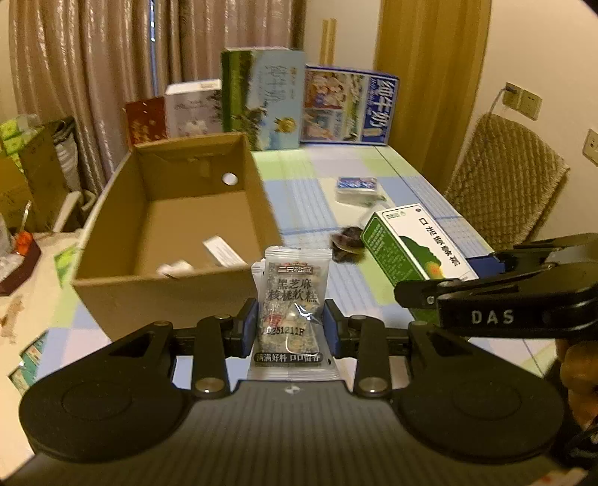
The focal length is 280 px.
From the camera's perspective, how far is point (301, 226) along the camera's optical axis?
495 millimetres

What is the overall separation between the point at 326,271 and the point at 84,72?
68.05 inches

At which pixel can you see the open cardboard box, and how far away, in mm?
(176, 288), 229 mm

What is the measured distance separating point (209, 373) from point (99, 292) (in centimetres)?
21.2

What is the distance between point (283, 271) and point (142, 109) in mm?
626

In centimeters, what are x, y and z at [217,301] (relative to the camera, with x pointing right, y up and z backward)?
(-7.0, -6.1, -25.4)

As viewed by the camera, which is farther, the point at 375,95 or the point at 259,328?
the point at 375,95

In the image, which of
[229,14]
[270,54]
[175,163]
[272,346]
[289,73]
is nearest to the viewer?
[272,346]

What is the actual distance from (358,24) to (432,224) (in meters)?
0.900

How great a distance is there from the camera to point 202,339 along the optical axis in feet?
0.275

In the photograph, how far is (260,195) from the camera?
1.190 feet

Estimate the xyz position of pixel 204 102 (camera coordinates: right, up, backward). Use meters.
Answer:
(-0.207, 0.320, -0.587)

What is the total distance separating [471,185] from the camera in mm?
909

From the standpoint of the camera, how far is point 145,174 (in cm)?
47.5

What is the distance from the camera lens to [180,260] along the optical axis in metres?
0.409

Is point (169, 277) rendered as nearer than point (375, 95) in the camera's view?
Yes

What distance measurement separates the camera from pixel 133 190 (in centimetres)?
42.8

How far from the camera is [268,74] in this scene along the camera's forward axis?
578 mm

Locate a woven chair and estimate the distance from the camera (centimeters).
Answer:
(501, 180), 77.0 centimeters

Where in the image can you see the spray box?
[411,243]

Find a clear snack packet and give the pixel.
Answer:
(293, 299)
